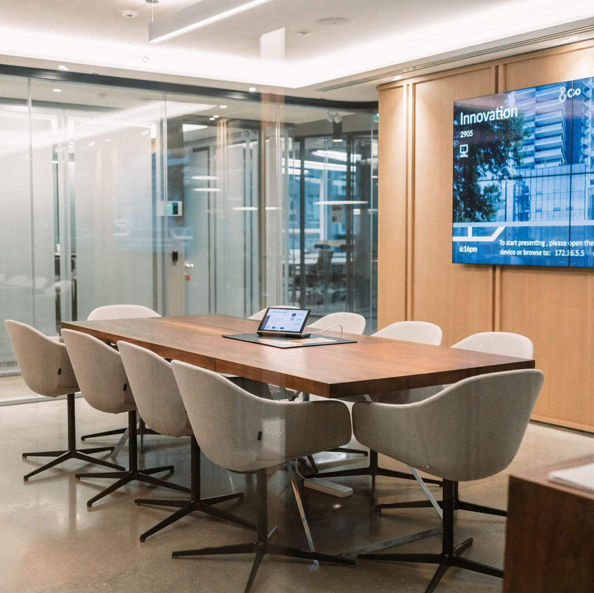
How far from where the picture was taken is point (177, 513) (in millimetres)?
3502

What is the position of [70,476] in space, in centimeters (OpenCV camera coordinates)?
(-134, 106, 430)

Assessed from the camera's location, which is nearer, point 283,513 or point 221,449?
point 221,449

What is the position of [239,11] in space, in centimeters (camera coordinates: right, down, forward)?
(-35, -172, 440)

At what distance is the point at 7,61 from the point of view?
6016mm

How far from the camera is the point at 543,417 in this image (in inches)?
221

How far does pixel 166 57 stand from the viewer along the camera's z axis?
258 inches

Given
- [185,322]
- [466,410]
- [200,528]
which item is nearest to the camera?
[466,410]

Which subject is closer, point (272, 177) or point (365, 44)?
point (365, 44)

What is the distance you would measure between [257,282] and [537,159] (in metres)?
3.27

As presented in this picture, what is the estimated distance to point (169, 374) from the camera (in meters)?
3.35

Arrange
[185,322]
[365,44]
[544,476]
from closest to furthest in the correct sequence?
[544,476] < [185,322] < [365,44]

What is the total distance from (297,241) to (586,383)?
387 centimetres

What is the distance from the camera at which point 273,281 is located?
7.67 metres

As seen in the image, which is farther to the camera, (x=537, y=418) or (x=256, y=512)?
(x=537, y=418)

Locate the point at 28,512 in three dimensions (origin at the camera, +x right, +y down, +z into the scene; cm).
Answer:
(-137, 110, 371)

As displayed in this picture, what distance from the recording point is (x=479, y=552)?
10.5 feet

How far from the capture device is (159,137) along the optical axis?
278 inches

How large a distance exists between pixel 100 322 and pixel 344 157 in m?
4.28

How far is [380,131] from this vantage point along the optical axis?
6.93 meters

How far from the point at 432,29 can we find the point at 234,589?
15.2ft

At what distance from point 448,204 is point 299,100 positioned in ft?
7.70

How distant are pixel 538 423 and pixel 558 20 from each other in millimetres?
2960
